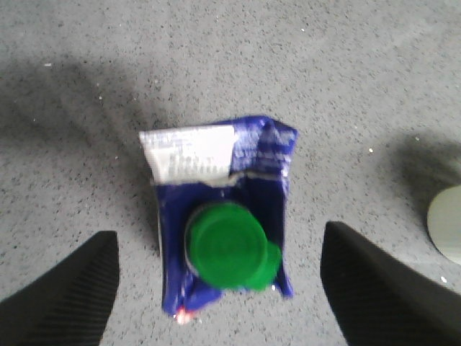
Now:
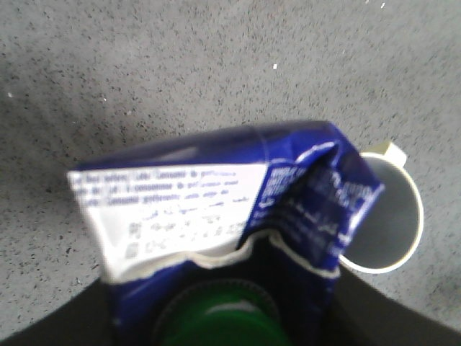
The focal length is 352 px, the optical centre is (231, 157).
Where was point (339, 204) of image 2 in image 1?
on the gripper
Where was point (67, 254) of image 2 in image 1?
hidden
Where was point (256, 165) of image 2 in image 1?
moved
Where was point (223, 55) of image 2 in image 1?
[410, 66]
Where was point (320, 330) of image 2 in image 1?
on the gripper
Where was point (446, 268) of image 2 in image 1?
out of view
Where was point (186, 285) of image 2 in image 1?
on the gripper
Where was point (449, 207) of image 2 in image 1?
out of view
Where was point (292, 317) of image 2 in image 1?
on the gripper
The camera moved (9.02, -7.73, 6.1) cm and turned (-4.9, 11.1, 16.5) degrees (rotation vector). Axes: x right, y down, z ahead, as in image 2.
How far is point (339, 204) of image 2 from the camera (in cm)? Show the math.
In image 1: it moves with the camera, so can't triangulate
Estimated depth ≈ 7.2 cm
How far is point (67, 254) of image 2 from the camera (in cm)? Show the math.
In image 1: hidden, so can't triangulate
Estimated depth ≈ 29.1 cm
